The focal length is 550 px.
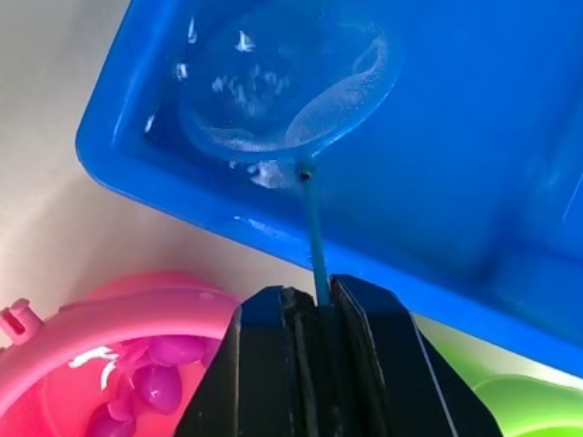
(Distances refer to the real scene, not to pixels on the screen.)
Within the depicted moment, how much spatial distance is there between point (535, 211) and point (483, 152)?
1.34 inches

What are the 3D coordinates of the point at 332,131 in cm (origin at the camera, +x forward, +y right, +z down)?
(18.4, 1.3, -2.8)

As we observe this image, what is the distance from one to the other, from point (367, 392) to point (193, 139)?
0.452 feet

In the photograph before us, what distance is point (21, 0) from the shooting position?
18.1 cm

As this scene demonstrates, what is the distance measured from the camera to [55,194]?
7.49 inches

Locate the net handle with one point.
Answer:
(316, 245)

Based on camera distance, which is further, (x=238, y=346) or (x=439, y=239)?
(x=439, y=239)

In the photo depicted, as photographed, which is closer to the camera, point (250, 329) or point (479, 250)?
point (250, 329)

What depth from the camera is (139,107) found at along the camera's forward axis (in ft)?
0.52

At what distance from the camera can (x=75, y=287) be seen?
19.7 centimetres

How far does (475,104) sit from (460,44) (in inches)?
0.97

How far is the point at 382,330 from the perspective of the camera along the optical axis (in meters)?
0.07

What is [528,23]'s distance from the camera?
0.23 m

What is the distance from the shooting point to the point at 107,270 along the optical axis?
0.20 metres

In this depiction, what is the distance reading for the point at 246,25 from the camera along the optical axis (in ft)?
0.61

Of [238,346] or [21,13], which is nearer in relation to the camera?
[238,346]

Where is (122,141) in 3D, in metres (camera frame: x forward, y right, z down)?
(0.153, -0.047, -0.021)

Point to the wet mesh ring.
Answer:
(287, 76)

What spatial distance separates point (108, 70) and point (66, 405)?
127mm
